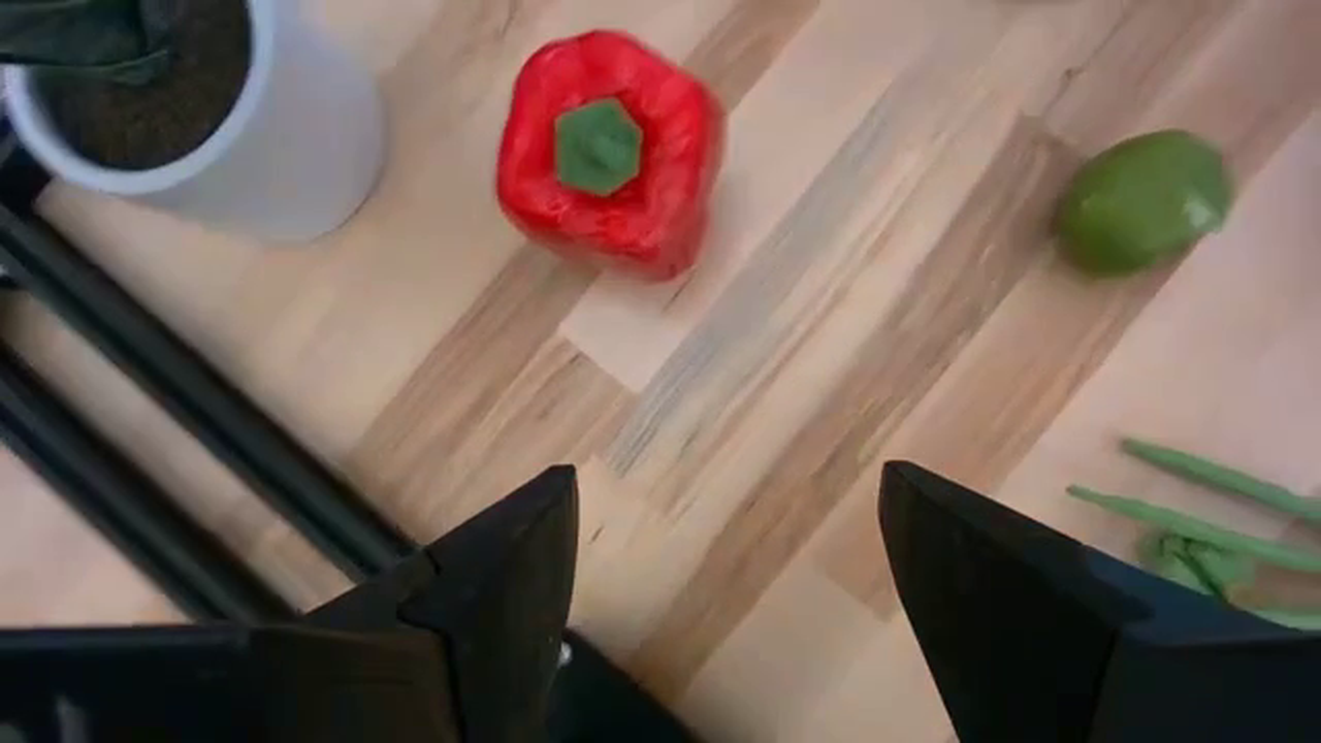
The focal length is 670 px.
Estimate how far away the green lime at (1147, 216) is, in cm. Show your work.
True span ≈ 4.2 cm
Opposite edges: (1119, 146), (1164, 259)
Span in the image = √((1164 − 1119)² + (259 − 146)²) = 122 px
Distance from the camera = focal length × true span ÷ span in the image = 670 × 4.2 ÷ 122 = 23.1 cm
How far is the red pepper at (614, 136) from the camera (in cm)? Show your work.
True span ≈ 6.4 cm
Opposite edges: (587, 255), (636, 42)
Span in the image = √((636 − 587)² + (255 − 42)²) = 219 px
Distance from the camera = focal length × true span ÷ span in the image = 670 × 6.4 ÷ 219 = 19.6 cm
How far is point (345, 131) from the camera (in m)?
0.252
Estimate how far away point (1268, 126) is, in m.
0.254
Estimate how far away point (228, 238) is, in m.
0.285
